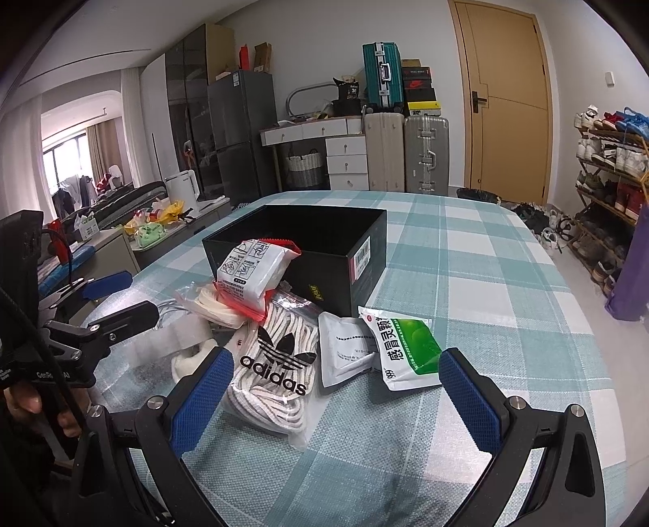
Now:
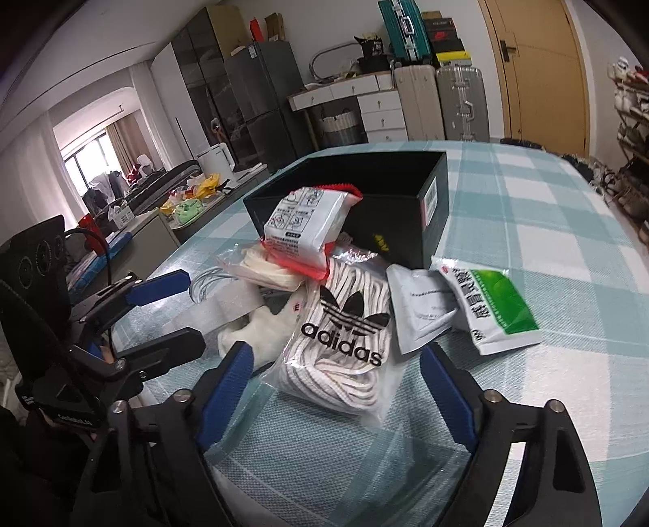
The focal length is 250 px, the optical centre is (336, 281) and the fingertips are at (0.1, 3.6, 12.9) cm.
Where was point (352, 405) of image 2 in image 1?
[279, 425]
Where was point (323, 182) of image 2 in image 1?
[272, 233]
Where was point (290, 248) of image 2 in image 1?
[237, 292]
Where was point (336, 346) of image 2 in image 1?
[268, 377]
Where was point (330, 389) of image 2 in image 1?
[261, 410]
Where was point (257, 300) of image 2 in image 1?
[207, 333]
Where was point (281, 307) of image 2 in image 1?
[226, 341]
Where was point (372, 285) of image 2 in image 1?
[304, 328]
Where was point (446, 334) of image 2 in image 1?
[367, 373]
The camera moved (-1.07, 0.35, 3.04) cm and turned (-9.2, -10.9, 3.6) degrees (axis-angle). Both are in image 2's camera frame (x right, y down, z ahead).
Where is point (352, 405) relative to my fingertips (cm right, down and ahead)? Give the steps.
Same point in image 1: (279, 425)
Lens distortion: too large to triangulate
Depth by eye ≈ 11.1 cm
Right of the camera ≈ 0.8 cm
Down from the camera ≈ 6.1 cm
From the fingertips = (right, down, depth) − fingertips = (0.8, 6.1, 11.1) − (0.1, 3.6, 12.9) = (0.7, 2.5, -1.8) cm
If I closed now, would that point be between the fingertips? no
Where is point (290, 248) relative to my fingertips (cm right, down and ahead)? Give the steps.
Same point in image 1: (237, 292)
Lens distortion: small
Without the rotation = (237, 292) rotated by (9.2, 10.9, -3.6) degrees = (288, 257)
Parallax in y = 257 − 248 = 9 px, too small to triangulate
Depth by eye ≈ 15.2 cm
Right of the camera = (x − centre x) × depth / focal length = (290 − 336) × 15.2 / 250 = -2.8 cm
Down from the camera = (y − centre y) × depth / focal length = (248 − 281) × 15.2 / 250 = -2.0 cm
From the fingertips = (right, down, depth) − fingertips = (-2.8, -2.0, 15.2) − (0.1, 3.6, 12.9) = (-2.9, -5.6, 2.3) cm
If I closed now, would that point be between the fingertips? no
